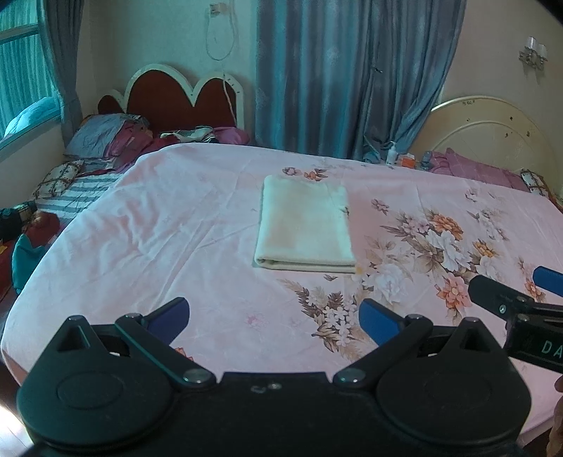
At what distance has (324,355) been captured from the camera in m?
0.334

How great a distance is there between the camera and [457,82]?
1308 mm

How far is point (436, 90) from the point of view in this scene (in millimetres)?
1343

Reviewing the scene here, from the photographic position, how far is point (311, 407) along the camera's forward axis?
1.98 inches

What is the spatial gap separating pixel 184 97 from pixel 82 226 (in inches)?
63.84

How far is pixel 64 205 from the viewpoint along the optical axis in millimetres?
1092

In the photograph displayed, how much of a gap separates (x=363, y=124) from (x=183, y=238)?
1.593 metres

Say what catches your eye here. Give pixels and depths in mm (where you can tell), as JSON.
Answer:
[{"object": "cream round headboard", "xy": [489, 129]}, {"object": "red heart-shaped headboard", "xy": [183, 100], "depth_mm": 1715}, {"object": "pink floral bed sheet", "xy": [183, 225], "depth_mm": 538}, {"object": "cream garment", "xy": [304, 225], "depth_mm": 540}]

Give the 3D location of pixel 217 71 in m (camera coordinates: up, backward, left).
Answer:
(1.216, -1.583, 0.425)

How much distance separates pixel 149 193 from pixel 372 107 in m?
1.584

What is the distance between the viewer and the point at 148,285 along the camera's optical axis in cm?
41.2

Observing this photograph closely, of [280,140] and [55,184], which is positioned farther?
[280,140]

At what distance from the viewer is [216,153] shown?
0.803 m

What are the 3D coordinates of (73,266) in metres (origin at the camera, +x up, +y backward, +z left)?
(-0.056, -0.406, 0.404)

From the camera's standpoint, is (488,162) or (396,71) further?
(488,162)

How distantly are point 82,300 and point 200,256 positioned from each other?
0.789 ft

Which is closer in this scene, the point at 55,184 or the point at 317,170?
the point at 317,170

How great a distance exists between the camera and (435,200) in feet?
2.191
